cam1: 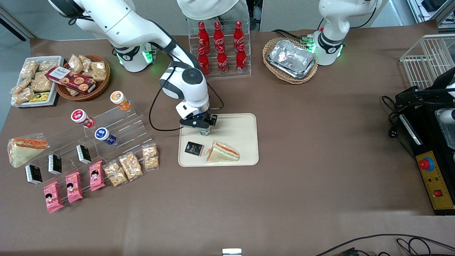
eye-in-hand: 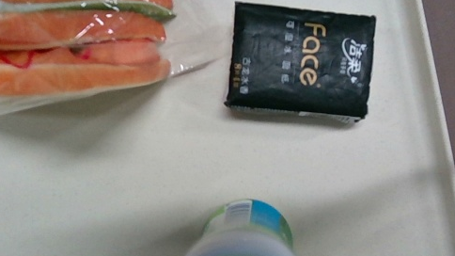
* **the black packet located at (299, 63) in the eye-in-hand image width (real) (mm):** 70
